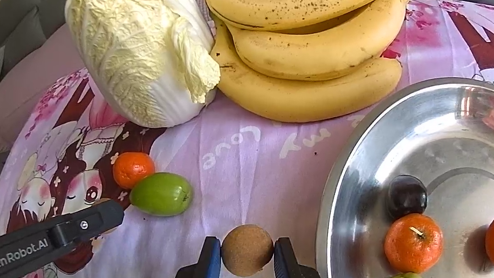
Which statement about distance from the camera is false: the green fruit at (x=165, y=194) is nearer or the tangerine at (x=413, y=243) is nearer?
the green fruit is nearer

If the arm was aimed at the dark plum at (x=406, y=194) but stopped at the green fruit at (x=165, y=194), on which side of its target did it miss, left or right?
left

Suppose the green fruit at (x=165, y=194) and the dark plum trade spots. Would the green fruit at (x=165, y=194) then be the one farther right in the image?
yes

With two side-by-side cameras at this spot, which would have the bigger pixel offset between views: the tangerine at (x=413, y=243) or the green fruit at (x=165, y=194)?
the tangerine

If only the right half of the picture were kept, would the part of the steel bowl at (x=428, y=117) be cropped out?
no

